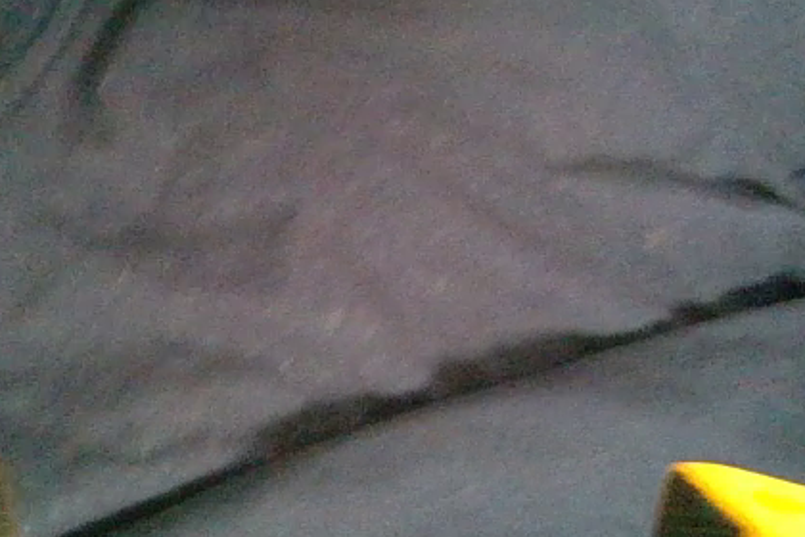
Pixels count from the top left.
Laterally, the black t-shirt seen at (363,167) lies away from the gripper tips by 0.009 m right.
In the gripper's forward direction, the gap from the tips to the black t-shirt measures 0.145 m.
